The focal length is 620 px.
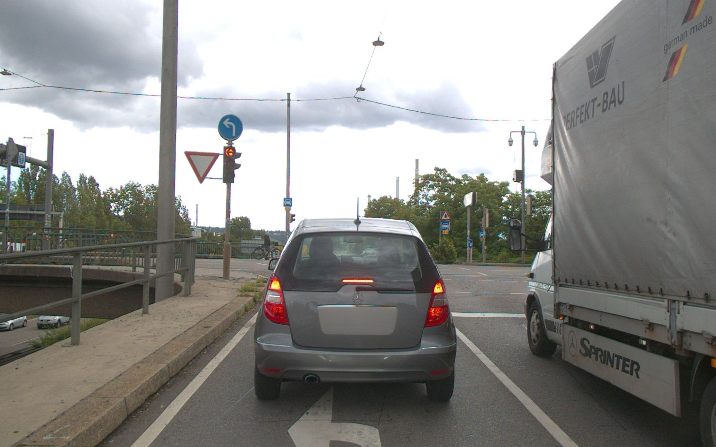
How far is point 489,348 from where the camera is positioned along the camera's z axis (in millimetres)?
7948

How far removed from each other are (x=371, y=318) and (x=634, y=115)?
8.19 feet

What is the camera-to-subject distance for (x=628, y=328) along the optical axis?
15.8ft

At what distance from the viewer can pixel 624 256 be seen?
4.79 m

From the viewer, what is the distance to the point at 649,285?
4.42 meters

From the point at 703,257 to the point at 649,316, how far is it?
2.62 ft

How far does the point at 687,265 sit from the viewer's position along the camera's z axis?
12.7ft

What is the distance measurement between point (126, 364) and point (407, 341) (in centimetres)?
273

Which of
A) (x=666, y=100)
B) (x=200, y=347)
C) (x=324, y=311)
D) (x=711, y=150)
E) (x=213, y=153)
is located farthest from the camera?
(x=213, y=153)

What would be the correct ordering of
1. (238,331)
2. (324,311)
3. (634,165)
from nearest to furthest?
(634,165), (324,311), (238,331)

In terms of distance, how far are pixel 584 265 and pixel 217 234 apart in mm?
34373

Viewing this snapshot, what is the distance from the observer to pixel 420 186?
72.8 m

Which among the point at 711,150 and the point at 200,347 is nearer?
the point at 711,150

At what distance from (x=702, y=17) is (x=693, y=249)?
4.43 feet

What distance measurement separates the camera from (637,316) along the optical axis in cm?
467

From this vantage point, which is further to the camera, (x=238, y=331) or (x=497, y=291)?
(x=497, y=291)

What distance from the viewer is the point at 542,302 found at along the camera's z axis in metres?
7.80

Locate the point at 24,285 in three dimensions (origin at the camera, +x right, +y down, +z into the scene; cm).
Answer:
(-938, 167, 1761)

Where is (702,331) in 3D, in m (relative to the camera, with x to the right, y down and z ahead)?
(2.10, 0.63, 3.76)

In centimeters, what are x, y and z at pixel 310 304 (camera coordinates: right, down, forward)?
(-39, 63, 508)

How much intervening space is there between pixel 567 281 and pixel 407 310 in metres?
1.96

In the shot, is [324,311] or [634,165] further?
[324,311]

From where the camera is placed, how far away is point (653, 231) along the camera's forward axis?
167 inches
